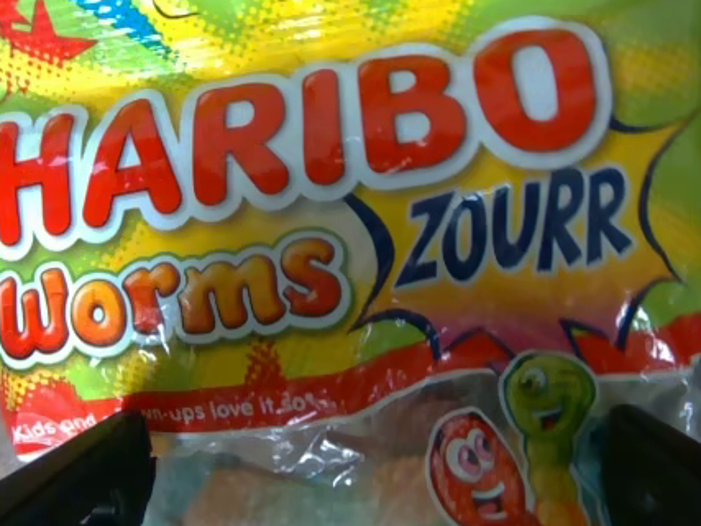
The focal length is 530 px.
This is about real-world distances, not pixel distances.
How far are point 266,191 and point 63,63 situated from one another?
0.156 ft

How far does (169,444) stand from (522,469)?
0.190ft

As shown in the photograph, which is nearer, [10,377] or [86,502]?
[86,502]

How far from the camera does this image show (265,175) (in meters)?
0.087

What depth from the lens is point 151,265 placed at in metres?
0.089

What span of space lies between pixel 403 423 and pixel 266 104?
2.24 inches

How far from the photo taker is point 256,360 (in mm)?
86

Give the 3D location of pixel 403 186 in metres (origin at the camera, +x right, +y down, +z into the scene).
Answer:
(0.008, -0.012, 0.084)

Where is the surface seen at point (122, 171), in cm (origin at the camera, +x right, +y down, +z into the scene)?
(-3.9, -1.6, 9.2)

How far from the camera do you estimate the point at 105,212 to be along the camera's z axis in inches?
3.62

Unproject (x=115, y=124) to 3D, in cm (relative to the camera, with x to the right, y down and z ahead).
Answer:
(-4.1, -2.4, 9.3)

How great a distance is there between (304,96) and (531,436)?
0.215 ft

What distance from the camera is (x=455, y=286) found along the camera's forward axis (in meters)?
0.083

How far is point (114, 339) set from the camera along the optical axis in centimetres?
9.1

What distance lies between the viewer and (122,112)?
0.094m

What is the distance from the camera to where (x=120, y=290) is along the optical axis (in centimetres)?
9.0

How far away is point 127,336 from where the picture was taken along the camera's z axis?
9.0 cm

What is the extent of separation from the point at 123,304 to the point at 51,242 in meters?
0.018
